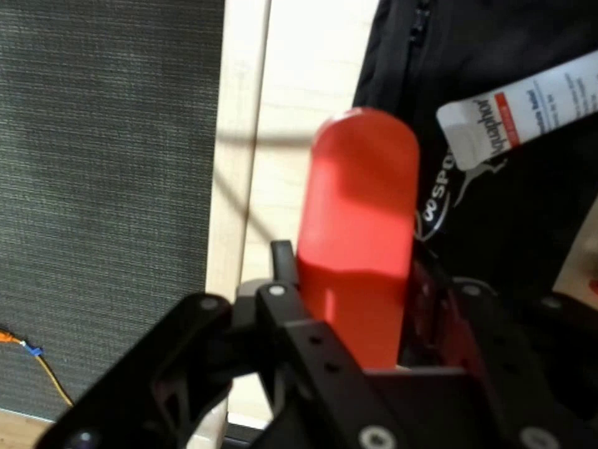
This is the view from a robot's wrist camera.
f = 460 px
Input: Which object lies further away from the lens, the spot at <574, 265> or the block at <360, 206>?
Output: Farther: the spot at <574, 265>
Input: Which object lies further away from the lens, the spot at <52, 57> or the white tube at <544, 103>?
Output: Farther: the spot at <52, 57>
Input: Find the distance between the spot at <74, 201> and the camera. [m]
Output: About 1.051 meters from the camera.
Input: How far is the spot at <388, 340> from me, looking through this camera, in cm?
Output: 16.0 centimeters.
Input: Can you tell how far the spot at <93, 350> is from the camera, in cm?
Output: Around 122.4 centimeters.
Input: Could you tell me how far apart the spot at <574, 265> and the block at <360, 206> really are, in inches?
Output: Best guess: 4.9 inches.
